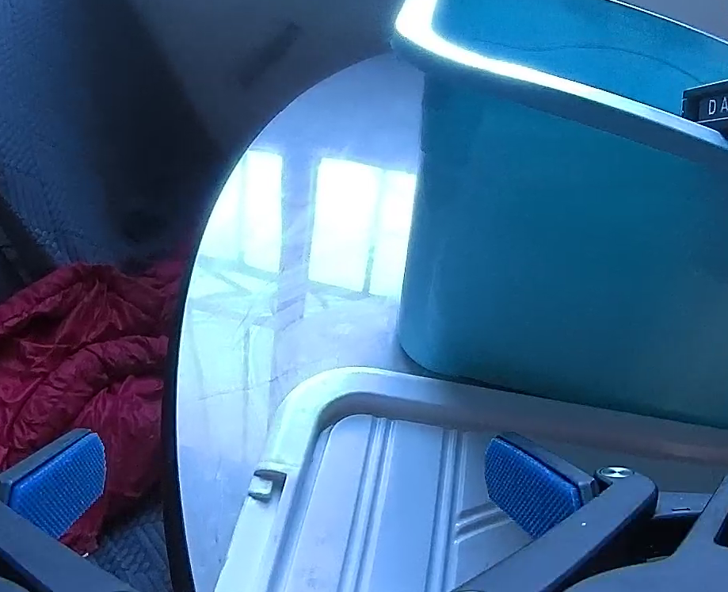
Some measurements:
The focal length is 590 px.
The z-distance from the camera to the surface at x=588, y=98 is 18.2 cm.
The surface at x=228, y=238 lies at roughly 38.3 cm from the camera.
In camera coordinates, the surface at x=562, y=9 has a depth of 34.5 cm.
